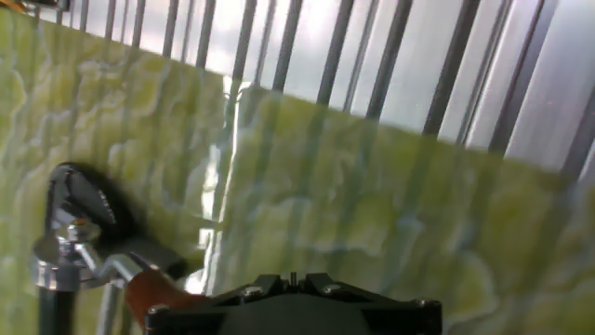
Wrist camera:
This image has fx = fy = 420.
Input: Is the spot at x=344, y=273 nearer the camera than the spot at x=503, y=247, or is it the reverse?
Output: spot at x=503, y=247
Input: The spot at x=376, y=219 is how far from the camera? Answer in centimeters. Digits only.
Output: 29.0
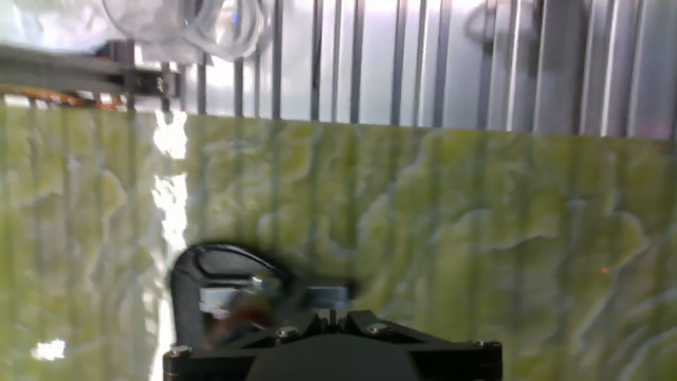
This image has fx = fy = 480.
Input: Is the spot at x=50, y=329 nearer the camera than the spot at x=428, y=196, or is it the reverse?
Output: spot at x=428, y=196
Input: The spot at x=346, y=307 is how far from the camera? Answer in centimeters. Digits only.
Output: 49.7
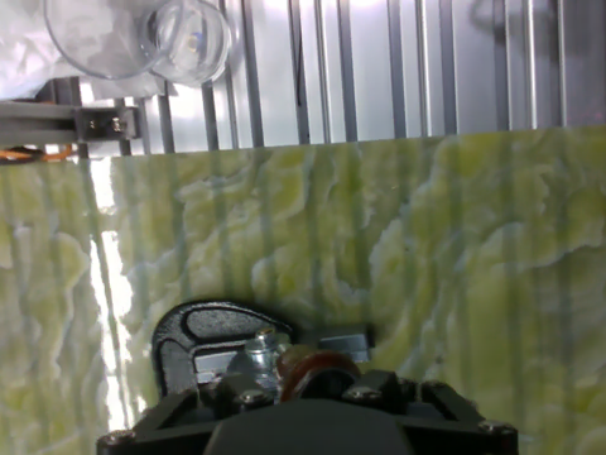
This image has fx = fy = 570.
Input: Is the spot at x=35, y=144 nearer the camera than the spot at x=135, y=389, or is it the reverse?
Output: spot at x=35, y=144
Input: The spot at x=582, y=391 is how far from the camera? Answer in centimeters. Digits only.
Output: 46.5
